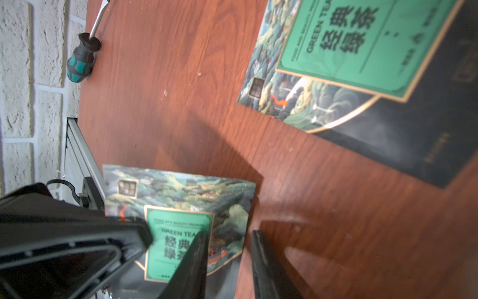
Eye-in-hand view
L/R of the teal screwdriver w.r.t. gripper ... left
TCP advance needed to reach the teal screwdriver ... 22 cm
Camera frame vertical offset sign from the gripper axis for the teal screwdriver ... up
